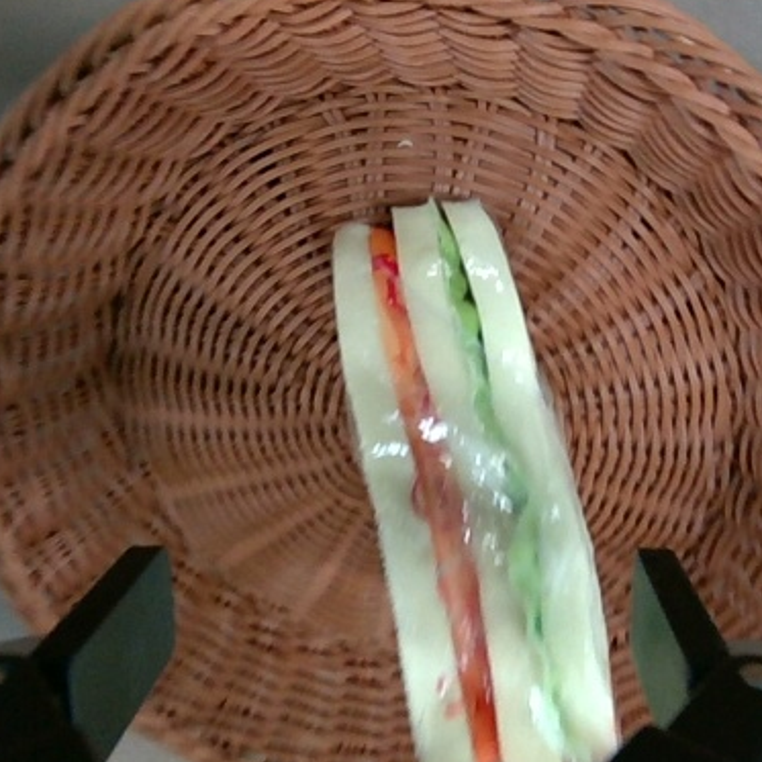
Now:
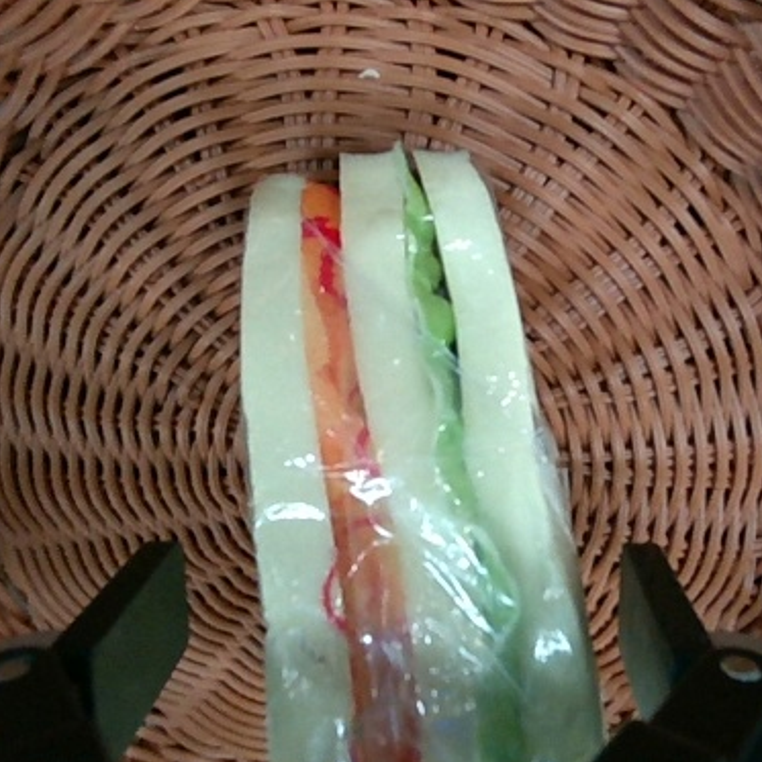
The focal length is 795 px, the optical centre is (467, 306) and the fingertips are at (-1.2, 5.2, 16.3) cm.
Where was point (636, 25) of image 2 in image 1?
[588, 102]
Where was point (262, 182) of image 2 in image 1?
[338, 230]
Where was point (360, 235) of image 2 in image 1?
[411, 265]
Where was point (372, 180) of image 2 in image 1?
[416, 226]
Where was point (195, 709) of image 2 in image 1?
[311, 607]
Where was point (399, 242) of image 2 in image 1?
[438, 268]
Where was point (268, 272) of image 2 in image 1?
[351, 293]
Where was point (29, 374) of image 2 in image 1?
[177, 372]
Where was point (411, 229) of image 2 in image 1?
[445, 259]
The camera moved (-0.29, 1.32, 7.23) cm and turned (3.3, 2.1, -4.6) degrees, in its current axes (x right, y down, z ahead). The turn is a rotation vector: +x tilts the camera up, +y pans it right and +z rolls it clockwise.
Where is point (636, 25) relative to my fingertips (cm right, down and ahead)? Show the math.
Match in image 1: (588, 102)
Lens distortion: small
With the camera's turn undone = (588, 102) rotated by (-3.3, -2.1, 4.6) degrees = (571, 160)
Shift in y = 160 - 25 = 135 px
Pixels from centre = 160 - 306 = -146 px
Depth = (focal length × move down - pixels from centre × move ahead) / shift = (795 × 1.32 - (-146) × 7.23) / 135 = (1049.4 - (-1055.58)) / 135 = 2104.98 / 135 = 15.6 cm
Right of the camera = (x - centre x) × depth / focal length = (636 - 467) × 15.6 / 795 = 3.3 cm
Down from the camera = (y - centre y) × depth / focal length = (25 - 306) × 15.6 / 795 = -5.5 cm
From the fingertips = (right, down, depth) - fingertips = (3.3, -5.5, 15.6) - (-1.2, 5.2, 16.3) = (4.5, -10.7, -0.7) cm
Between the fingers? no
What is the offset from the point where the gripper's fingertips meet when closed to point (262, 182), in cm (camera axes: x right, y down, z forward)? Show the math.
Match in image 1: (338, 230)
Lens distortion: small
With the camera's turn undone = (338, 230) rotated by (-3.3, -2.1, 4.6) degrees = (313, 264)
Shift in y = 264 - 182 = 82 px
Pixels from centre = 264 - 306 = -42 px
Depth = (focal length × move down - pixels from centre × move ahead) / shift = (795 × 1.32 - (-42) × 7.23) / 82 = (1049.4 - (-303.66)) / 82 = 1353.06 / 82 = 16.5 cm
Right of the camera = (x - centre x) × depth / focal length = (262 - 467) × 16.5 / 795 = -4.3 cm
Down from the camera = (y - centre y) × depth / focal length = (182 - 306) × 16.5 / 795 = -2.6 cm
From the fingertips = (right, down, depth) - fingertips = (-4.3, -2.6, 16.5) - (-1.2, 5.2, 16.3) = (-3.1, -7.8, 0.2) cm
Between the fingers? no
